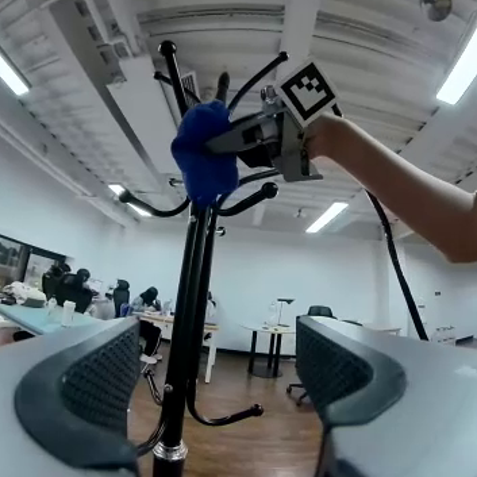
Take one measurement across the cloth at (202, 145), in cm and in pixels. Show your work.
Physical size ≈ 13.7 cm
Opposite edges: (196, 106), (211, 203)
Size in pixels = √((211 − 196)² + (203 − 106)²) = 98 px
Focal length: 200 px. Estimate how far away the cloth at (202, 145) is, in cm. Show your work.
Distance from the camera = focal length × physical size / size in pixels = 200 × 13.7 / 98 = 28.0 cm
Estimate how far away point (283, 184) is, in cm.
314.3
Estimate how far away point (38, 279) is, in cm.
289.8
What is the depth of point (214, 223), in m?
0.320
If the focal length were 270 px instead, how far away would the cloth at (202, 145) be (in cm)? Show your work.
Distance from the camera = focal length × physical size / size in pixels = 270 × 13.7 / 98 = 37.7 cm
